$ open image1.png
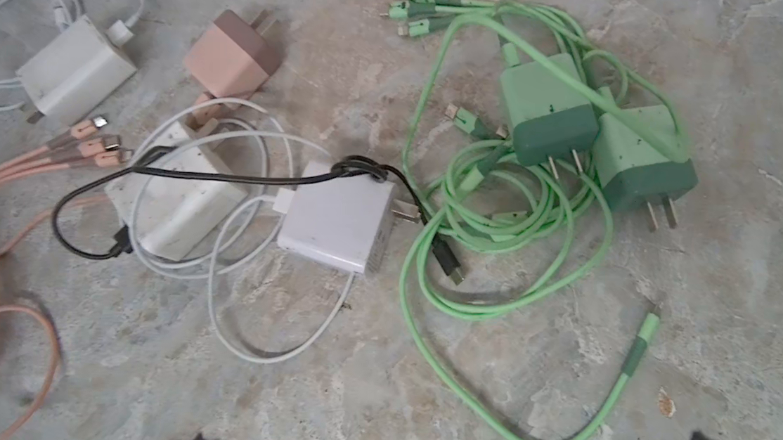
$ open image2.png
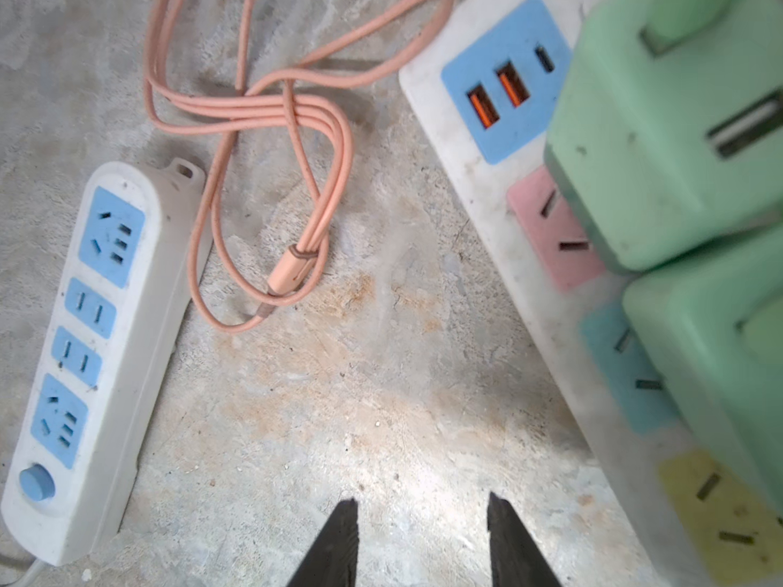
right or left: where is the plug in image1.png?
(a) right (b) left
a
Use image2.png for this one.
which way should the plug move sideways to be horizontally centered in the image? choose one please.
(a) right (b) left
b
